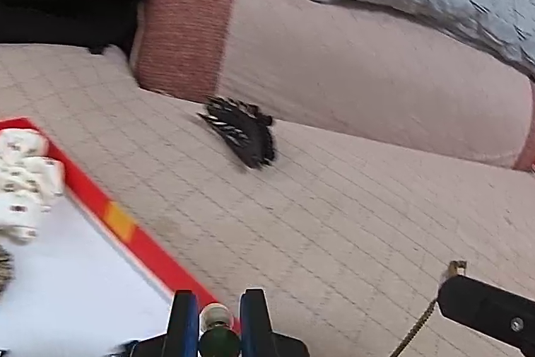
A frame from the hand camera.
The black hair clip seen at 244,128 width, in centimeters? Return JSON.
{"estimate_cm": 4.9}

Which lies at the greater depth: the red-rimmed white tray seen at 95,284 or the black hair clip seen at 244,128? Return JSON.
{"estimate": "black hair clip"}

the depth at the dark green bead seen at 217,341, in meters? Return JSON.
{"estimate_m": 0.113}

